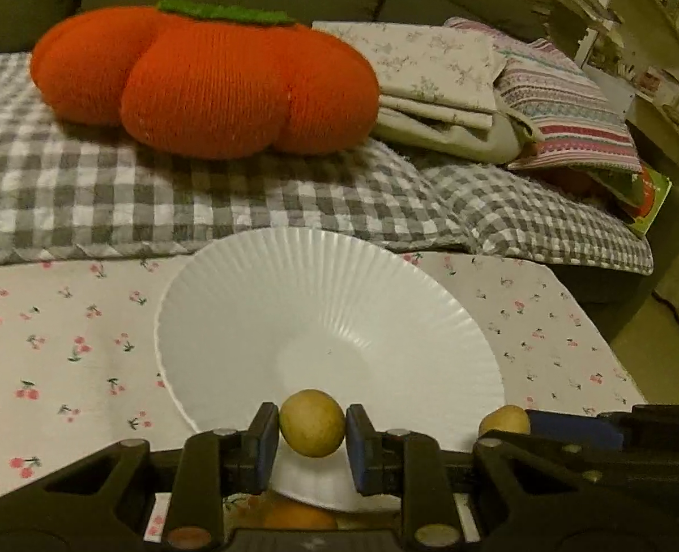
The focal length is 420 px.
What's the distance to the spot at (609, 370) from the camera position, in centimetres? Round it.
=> around 36 cm
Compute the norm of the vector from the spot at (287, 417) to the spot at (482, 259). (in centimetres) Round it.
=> around 33 cm
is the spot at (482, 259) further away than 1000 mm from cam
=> nope
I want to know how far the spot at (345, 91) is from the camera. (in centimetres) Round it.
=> around 34 cm
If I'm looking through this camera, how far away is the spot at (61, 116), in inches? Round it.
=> around 11 in
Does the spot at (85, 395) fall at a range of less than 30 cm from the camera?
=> yep
